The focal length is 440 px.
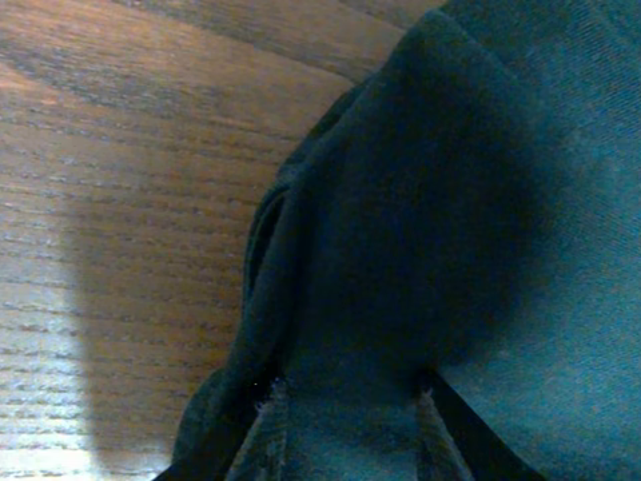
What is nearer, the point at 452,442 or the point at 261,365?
the point at 452,442

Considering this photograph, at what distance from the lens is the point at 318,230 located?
94mm

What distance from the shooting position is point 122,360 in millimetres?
93

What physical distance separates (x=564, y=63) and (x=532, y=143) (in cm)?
2.1

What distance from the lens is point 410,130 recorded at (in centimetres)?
9.6

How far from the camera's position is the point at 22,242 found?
8.7 centimetres

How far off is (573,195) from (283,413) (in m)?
0.09

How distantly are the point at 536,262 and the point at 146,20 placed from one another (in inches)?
4.03

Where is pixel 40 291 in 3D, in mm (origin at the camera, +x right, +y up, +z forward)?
(-55, -10, 88)

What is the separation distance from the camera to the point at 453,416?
0.07 meters

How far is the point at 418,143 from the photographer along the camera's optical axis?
0.317ft

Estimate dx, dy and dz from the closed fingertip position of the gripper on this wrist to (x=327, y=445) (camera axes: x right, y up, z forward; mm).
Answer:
(-2, -14, 5)

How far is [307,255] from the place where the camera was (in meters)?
0.09

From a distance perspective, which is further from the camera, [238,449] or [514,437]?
[514,437]

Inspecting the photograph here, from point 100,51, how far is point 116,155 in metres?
0.02

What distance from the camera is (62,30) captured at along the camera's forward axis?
84 mm

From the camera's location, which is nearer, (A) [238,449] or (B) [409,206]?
(A) [238,449]

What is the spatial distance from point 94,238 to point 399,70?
0.07 metres

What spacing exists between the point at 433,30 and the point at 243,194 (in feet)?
0.18

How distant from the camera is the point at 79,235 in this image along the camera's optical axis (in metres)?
0.09

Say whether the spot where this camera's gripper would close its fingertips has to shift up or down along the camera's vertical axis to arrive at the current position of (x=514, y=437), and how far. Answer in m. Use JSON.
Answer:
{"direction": "down", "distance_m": 0.019}

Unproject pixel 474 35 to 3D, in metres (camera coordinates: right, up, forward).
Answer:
(0.035, 0.047, 0.097)

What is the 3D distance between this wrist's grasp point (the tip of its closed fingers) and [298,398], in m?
0.009

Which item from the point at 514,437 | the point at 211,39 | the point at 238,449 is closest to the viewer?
the point at 238,449

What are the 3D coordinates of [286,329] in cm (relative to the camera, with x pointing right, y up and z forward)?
(-0.7, -1.9, 9.4)

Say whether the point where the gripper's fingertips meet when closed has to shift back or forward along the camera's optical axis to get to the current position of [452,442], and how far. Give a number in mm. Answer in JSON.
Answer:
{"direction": "back", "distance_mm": 30}

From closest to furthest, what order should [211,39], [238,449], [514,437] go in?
[238,449] < [211,39] < [514,437]
